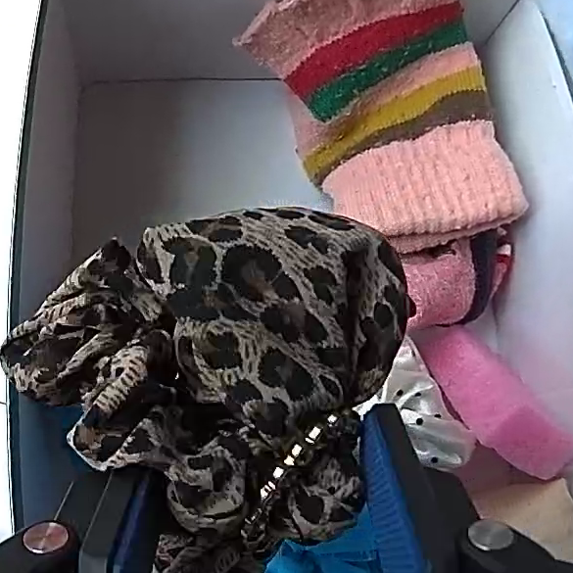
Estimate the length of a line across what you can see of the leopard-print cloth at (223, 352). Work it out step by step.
Actual size ≈ 6.2 cm
Edge pixels: (155, 227), (324, 540)
Apparent size = √((324 − 155)² + (540 − 227)²) = 356 px
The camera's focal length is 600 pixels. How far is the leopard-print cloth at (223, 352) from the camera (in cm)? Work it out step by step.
Depth = focal length × actual size ÷ apparent size = 600 × 6.2 ÷ 356 = 10.4 cm
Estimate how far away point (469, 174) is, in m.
0.228
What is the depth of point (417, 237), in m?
0.227
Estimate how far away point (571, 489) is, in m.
0.206
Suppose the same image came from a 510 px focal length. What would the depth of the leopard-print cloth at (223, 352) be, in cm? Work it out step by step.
Depth = focal length × actual size ÷ apparent size = 510 × 6.2 ÷ 356 = 8.9 cm
